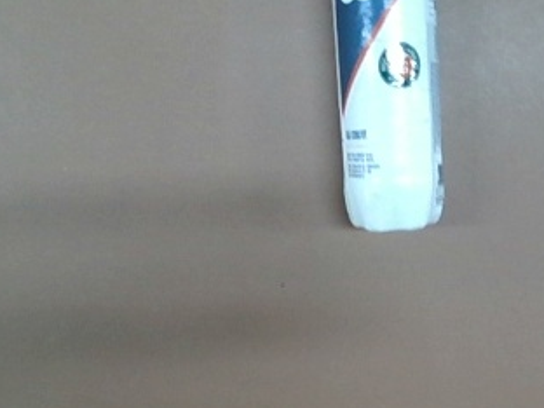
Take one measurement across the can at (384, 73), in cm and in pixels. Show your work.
Actual size ≈ 6.9 cm
Endpoints: (337, 76), (436, 71)
Apparent size = sqrt((436 - 337)^2 + (76 - 71)^2) = 99 px
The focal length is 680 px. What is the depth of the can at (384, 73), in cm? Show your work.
Depth = focal length * actual size / apparent size = 680 * 6.9 / 99 = 47.4 cm
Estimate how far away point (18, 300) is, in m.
0.566
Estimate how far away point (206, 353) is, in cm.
57.8
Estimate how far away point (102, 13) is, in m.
0.514
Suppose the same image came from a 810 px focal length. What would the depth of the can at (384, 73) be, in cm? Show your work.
Depth = focal length * actual size / apparent size = 810 * 6.9 / 99 = 56.5 cm
